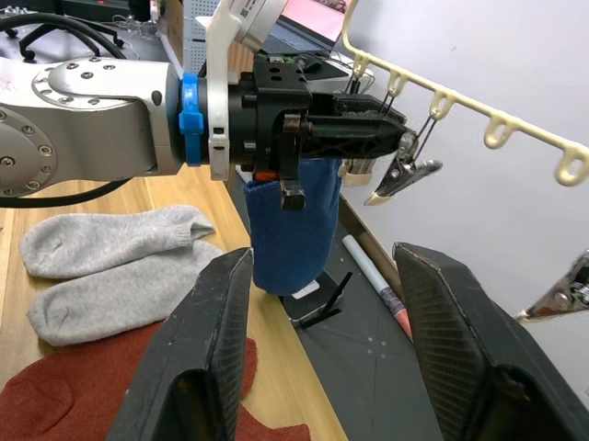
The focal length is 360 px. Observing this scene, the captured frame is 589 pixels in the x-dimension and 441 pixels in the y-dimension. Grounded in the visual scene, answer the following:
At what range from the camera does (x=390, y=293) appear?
1.197 meters

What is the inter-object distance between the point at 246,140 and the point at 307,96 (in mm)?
40

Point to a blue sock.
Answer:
[292, 220]

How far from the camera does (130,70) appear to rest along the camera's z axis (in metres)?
0.189

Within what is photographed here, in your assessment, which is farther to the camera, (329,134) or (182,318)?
(329,134)

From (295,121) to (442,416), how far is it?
0.491 ft

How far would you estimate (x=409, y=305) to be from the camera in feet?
0.309

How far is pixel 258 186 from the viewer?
0.242 m

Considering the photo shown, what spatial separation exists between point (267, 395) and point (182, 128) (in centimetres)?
23.2

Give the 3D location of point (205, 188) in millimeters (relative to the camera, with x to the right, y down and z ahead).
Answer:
(-124, -39, 499)

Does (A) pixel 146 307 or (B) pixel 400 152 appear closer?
(B) pixel 400 152

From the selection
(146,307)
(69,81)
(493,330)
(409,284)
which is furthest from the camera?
(146,307)

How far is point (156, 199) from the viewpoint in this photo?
18.02 inches

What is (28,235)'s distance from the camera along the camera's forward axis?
0.343 m

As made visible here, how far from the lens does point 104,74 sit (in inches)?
7.24

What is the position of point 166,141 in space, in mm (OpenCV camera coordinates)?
(-69, -41, 193)

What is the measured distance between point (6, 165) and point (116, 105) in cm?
6.3

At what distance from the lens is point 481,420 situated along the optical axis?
0.204 ft
